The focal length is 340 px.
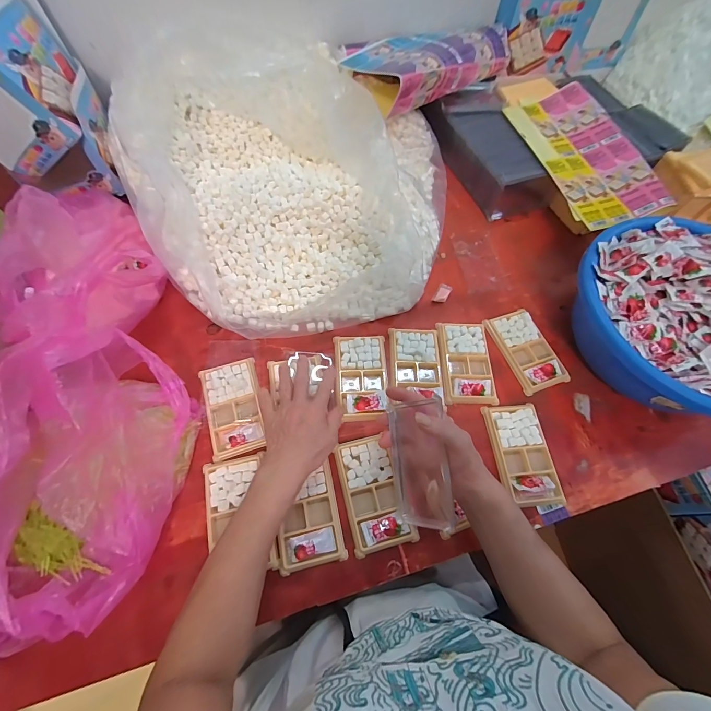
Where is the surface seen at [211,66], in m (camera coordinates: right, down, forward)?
(-0.269, -0.539, 0.638)

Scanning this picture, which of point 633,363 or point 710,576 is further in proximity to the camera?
point 710,576

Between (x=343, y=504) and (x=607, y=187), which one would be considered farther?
(x=607, y=187)

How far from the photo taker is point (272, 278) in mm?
560

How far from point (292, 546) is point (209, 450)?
0.171 metres

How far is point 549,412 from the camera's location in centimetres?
50.9

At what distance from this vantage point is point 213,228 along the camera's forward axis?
549 mm

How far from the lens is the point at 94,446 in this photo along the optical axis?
0.386 meters

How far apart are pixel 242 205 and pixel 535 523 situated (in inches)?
24.87

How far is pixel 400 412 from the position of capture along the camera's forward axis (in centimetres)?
44.0

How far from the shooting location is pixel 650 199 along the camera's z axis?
0.575 meters

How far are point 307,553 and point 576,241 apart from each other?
72.0 cm

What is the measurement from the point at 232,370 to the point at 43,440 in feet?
0.738

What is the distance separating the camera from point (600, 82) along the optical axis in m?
0.822

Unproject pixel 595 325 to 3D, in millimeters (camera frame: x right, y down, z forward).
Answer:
(324, -40, 461)

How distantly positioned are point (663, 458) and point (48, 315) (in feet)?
2.719

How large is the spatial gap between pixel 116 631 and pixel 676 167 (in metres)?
1.138

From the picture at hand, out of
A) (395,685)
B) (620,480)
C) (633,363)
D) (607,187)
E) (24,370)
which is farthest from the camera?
(607,187)

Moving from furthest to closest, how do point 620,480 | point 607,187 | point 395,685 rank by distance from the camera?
1. point 607,187
2. point 620,480
3. point 395,685

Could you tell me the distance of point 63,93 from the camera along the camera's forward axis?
0.529 metres

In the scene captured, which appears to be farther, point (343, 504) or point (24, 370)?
point (343, 504)

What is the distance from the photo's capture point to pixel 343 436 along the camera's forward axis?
488 millimetres

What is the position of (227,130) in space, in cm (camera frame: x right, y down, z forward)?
(-24.9, -43.6, 66.3)
